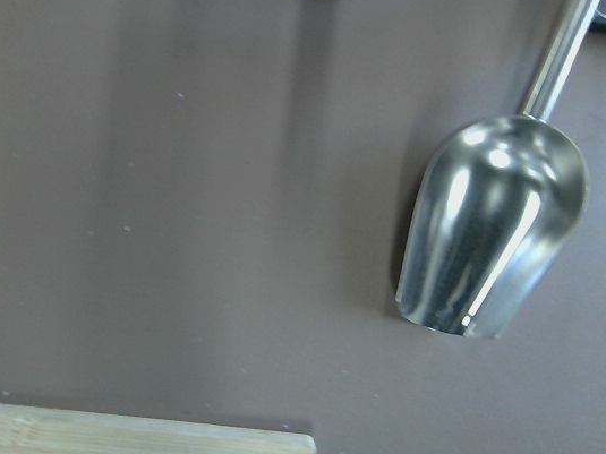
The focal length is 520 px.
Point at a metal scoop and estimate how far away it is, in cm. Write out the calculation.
Position in the image: (501, 198)
Endpoints: (475, 124), (584, 200)
Span in pixels = √((584 - 475)² + (200 - 124)²) = 133 px
Actual span ≈ 8.2 cm
Depth = focal length · actual span / span in pixels = 520 · 8.2 / 133 = 32.1 cm
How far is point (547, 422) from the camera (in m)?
0.350
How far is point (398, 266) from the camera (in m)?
0.352
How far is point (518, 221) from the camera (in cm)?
32.6
